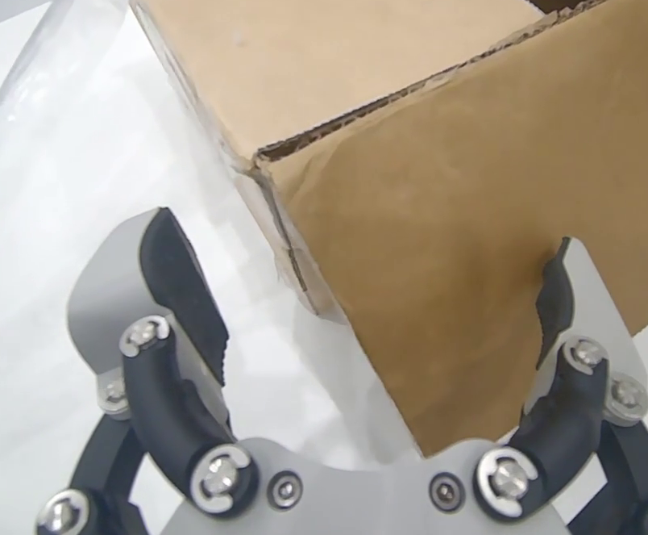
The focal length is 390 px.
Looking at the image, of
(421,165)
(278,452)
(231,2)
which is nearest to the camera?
(278,452)

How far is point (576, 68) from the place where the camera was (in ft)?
0.349

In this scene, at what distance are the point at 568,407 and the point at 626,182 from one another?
3.78 inches

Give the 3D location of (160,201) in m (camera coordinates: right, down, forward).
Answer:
(-0.119, -0.048, 0.287)

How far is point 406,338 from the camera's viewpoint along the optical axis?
11.2cm

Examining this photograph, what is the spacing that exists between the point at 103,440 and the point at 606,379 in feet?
0.345

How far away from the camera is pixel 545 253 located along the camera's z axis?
119 mm

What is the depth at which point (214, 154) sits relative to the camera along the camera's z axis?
0.296 m

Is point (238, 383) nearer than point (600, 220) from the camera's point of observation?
No

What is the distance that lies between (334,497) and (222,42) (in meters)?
0.122

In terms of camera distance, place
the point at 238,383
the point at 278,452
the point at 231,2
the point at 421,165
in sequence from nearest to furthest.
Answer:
the point at 278,452
the point at 421,165
the point at 231,2
the point at 238,383

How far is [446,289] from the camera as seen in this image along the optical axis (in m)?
0.112

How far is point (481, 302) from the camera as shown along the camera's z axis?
117mm

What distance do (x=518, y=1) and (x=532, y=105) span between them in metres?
0.049

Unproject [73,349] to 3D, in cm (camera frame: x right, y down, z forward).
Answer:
(-15.5, 5.0, 25.5)

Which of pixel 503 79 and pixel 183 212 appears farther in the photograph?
pixel 183 212

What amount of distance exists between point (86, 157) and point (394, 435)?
0.984 feet

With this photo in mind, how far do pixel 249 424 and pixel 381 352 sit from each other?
14.7 centimetres

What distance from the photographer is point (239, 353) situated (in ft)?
0.802

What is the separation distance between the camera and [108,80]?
13.07 inches

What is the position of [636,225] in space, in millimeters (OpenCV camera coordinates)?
(116, -15, 129)

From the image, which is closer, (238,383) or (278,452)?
(278,452)

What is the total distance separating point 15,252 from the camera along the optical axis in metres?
0.283
